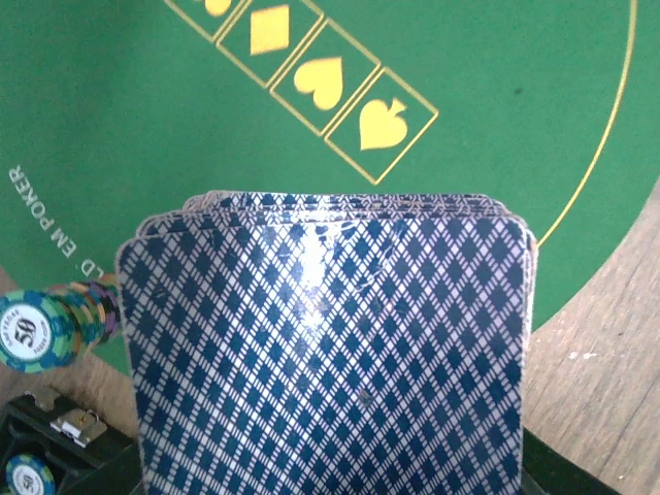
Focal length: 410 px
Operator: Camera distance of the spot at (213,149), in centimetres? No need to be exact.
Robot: 26 cm or so.
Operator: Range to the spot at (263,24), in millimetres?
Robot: The spot at (263,24) sits about 246 mm away.
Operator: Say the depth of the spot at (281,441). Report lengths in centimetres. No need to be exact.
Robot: The camera is 6 cm from the spot at (281,441).
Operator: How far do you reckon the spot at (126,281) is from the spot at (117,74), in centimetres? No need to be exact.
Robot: They're about 26 cm apart.
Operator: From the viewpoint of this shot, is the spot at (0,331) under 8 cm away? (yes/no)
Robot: No
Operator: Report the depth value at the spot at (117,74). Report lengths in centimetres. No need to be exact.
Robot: Roughly 26 cm.
